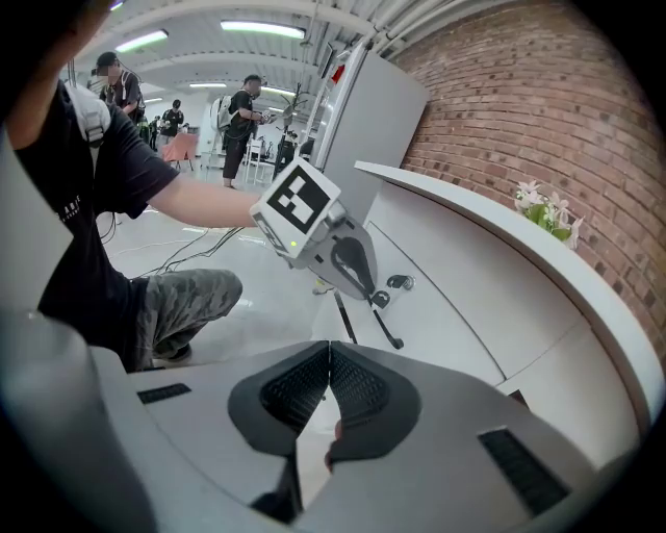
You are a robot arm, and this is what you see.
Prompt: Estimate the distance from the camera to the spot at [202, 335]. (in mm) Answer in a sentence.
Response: The scene depth at the spot at [202, 335] is 568 mm.

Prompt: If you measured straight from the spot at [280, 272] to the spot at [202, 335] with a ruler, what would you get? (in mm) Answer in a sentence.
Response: From the spot at [280, 272] to the spot at [202, 335] it is 629 mm.

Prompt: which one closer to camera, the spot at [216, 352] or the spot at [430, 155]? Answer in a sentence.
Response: The spot at [216, 352] and the spot at [430, 155] differ in depth, and the closer of them is the spot at [216, 352].

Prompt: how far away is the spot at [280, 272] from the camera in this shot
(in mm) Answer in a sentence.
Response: The depth of the spot at [280, 272] is 1083 mm.

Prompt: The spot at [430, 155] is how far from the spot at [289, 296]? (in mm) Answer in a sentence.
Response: Between the spot at [289, 296] and the spot at [430, 155], the distance is 1267 mm.

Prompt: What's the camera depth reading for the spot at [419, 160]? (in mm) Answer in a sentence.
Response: Measured from the camera, the spot at [419, 160] is 871 mm away.

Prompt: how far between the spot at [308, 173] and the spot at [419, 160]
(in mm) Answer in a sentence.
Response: The estimated distance from the spot at [419, 160] to the spot at [308, 173] is 1131 mm.

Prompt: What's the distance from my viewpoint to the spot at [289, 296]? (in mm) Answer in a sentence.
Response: The z-distance from the camera to the spot at [289, 296] is 948 mm.

